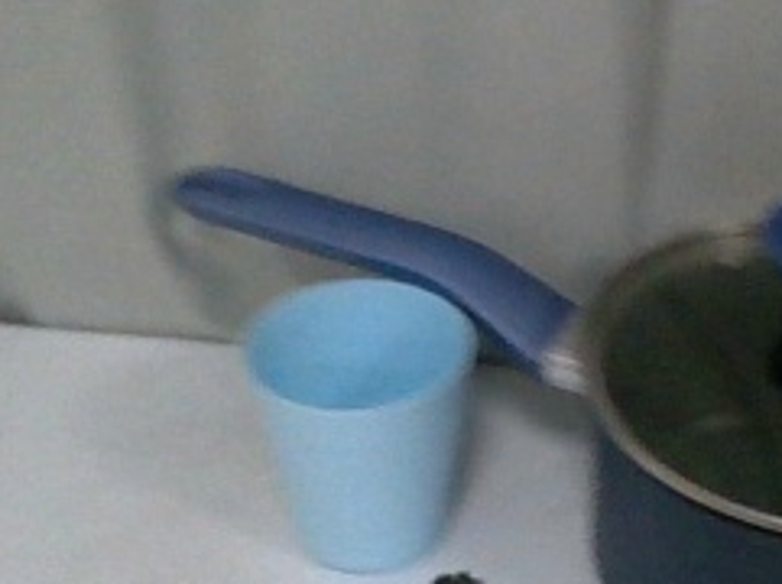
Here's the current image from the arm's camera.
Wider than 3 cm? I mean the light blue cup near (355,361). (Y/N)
Y
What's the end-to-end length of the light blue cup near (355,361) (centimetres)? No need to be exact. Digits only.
11
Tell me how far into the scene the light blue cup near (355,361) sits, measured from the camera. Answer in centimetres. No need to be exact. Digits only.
48
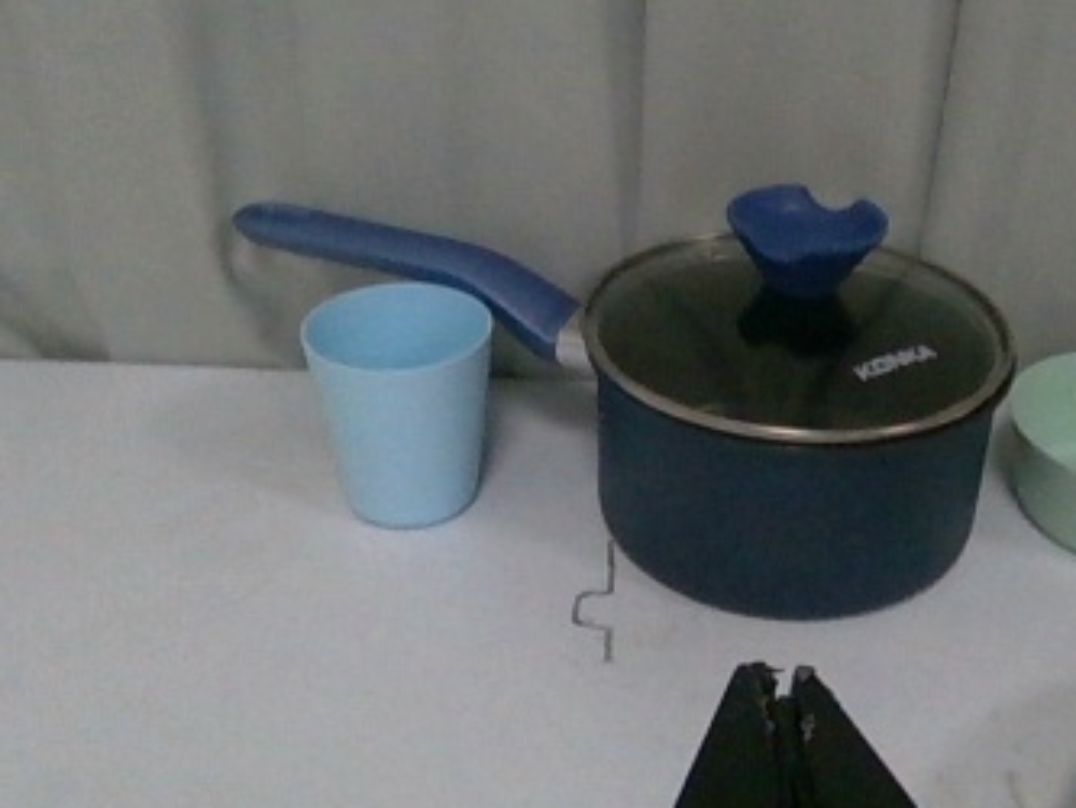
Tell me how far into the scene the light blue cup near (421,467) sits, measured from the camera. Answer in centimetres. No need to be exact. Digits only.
53
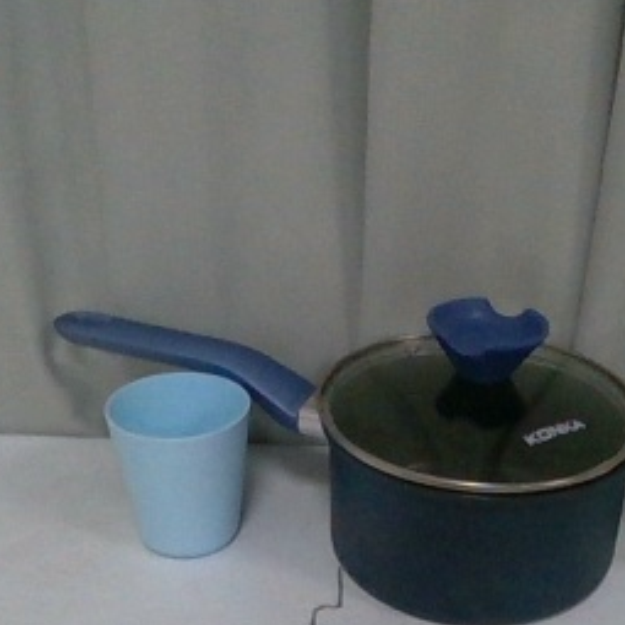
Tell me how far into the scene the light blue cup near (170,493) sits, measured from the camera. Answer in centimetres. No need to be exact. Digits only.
52
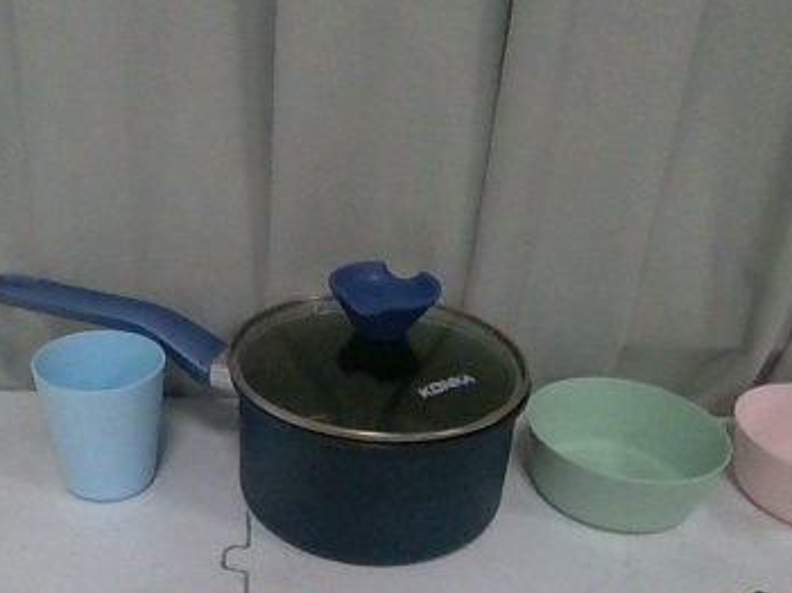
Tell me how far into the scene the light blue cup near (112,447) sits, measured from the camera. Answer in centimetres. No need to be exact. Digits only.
53
